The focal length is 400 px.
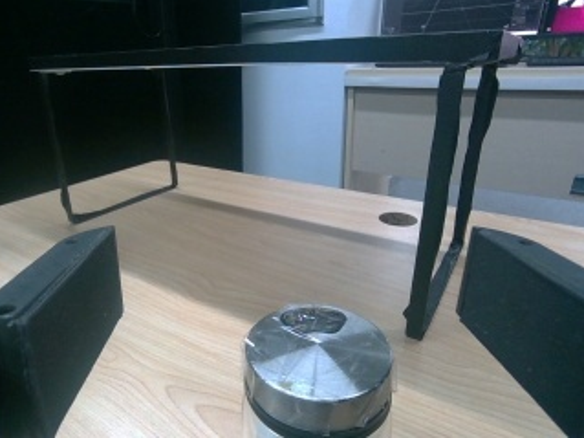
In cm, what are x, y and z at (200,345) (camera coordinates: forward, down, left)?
(35.9, 11.6, 8.4)

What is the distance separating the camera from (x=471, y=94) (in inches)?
62.32

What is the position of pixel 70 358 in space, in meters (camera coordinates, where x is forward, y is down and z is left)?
(0.072, 0.027, 0.042)

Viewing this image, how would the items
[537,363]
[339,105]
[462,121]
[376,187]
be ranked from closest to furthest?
[537,363], [462,121], [339,105], [376,187]

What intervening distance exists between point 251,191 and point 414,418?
0.58 m

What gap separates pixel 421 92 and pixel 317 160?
0.62m

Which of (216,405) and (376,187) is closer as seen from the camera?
(216,405)

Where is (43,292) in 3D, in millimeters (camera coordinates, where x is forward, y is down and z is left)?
(65, 13, 43)

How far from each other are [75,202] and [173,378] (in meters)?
0.54

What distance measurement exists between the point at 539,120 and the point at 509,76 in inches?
7.43

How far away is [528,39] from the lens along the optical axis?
1.85m

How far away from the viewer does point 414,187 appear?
2.35 meters

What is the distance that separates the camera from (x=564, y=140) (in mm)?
1484

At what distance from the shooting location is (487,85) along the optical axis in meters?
0.48

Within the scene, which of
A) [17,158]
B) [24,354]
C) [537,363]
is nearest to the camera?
[24,354]

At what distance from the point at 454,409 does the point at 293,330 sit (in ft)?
0.60

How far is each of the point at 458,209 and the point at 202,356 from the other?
394 mm

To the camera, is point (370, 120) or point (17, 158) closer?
point (17, 158)

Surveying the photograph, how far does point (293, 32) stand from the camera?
2.11 m

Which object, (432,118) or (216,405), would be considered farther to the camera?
(432,118)

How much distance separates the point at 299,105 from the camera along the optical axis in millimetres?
2101

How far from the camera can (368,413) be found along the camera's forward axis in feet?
0.53

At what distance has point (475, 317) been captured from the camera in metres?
0.10
